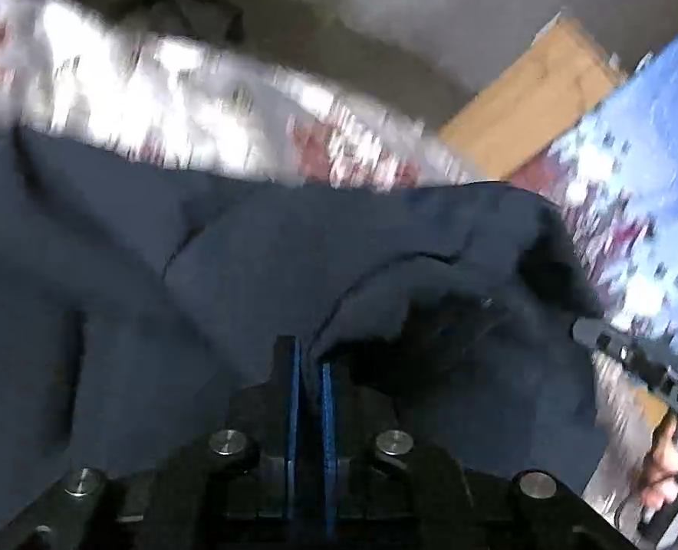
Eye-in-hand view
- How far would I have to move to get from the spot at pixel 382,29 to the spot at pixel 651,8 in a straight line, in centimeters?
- 178.7 centimeters.
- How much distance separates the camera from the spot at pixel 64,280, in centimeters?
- 15.6 centimeters.
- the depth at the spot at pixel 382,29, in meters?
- 1.879 meters.
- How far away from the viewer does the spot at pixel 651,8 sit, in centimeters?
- 202.8 centimeters.
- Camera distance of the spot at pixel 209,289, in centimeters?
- 16.3 centimeters.
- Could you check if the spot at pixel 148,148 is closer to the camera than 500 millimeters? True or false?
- True.
